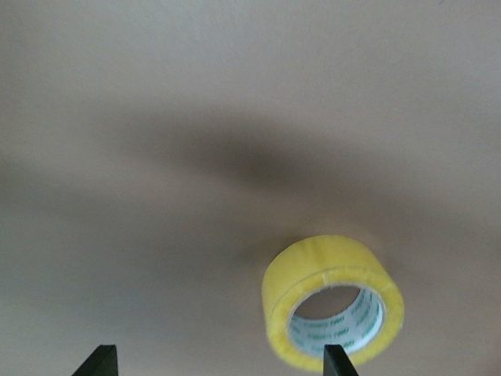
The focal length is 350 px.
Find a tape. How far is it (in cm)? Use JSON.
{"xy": [317, 263], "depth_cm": 26.2}
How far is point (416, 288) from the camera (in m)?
0.334
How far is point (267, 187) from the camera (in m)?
0.277
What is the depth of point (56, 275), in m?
0.299
